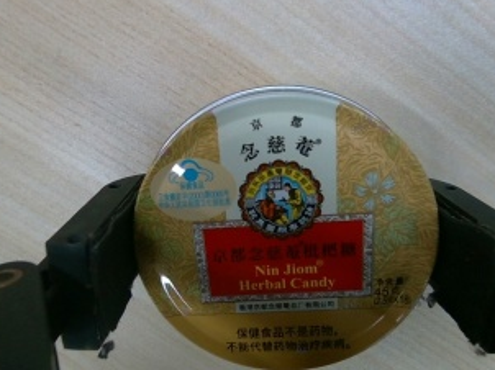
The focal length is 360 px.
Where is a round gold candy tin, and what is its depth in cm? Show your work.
Position in the image: (287, 230)
Opposite edges: (136, 227), (436, 227)
Size in the image = 436 − 136 = 300 px
Real size ≈ 6.0 cm
Distance from the camera = focal length × real size / size in the image = 360 × 6.0 / 300 = 7.2 cm
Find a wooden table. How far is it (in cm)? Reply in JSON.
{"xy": [20, 76], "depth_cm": 9.8}
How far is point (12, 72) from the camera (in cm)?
9.8
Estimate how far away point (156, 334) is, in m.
0.12
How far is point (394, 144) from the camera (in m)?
0.07
